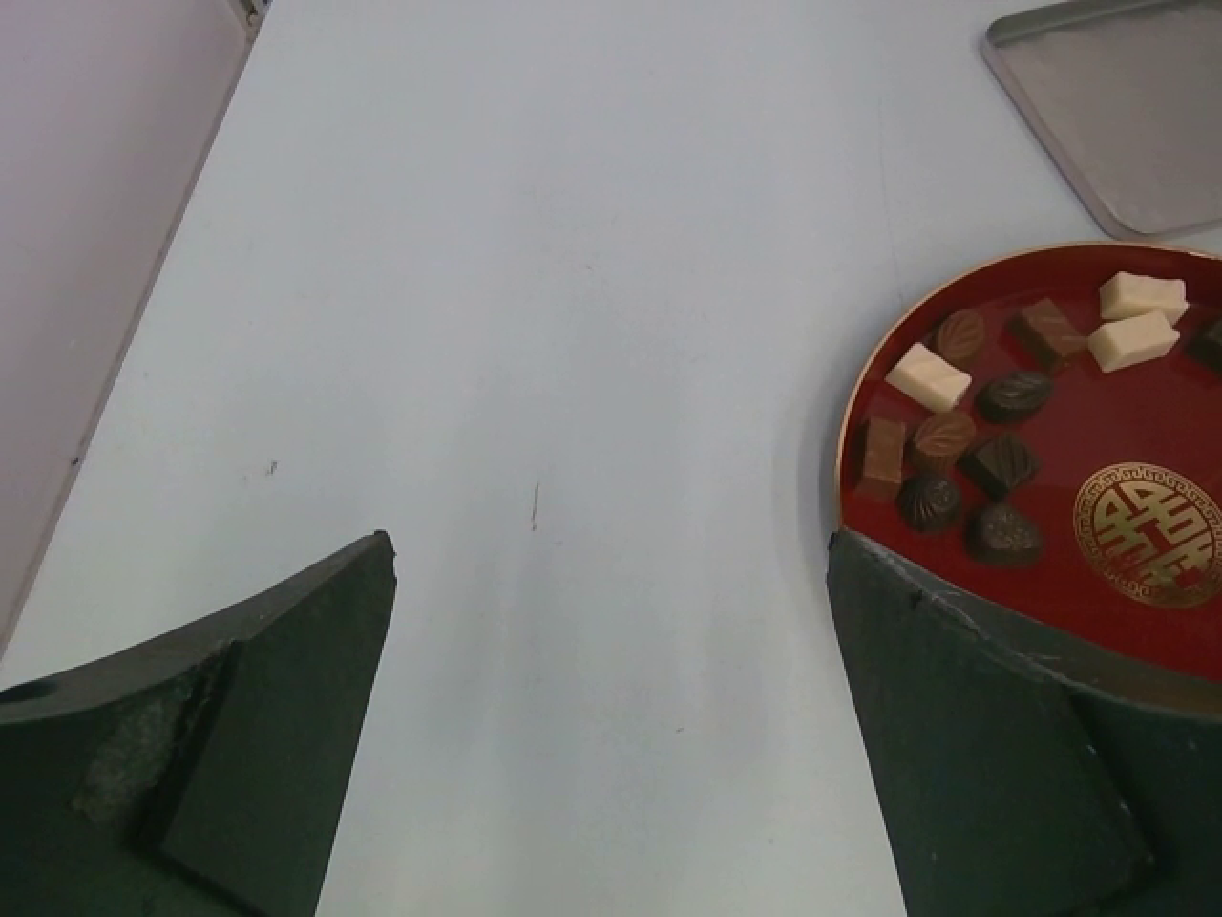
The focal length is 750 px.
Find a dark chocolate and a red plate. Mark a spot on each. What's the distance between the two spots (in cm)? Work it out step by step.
Dark chocolate: at (1020, 392), depth: about 36.2 cm
Red plate: at (1127, 440), depth: about 36.2 cm
Difference across the image: about 5.8 cm
Depth difference = 36.2 - 36.2 = 0.0 cm
Distance = sqrt(difference across the image^2 + depth difference^2) = sqrt(5.8^2 + 0.0^2) = 5.8 cm
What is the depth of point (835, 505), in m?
0.359
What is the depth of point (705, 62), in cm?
49.1
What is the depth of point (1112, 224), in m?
0.419
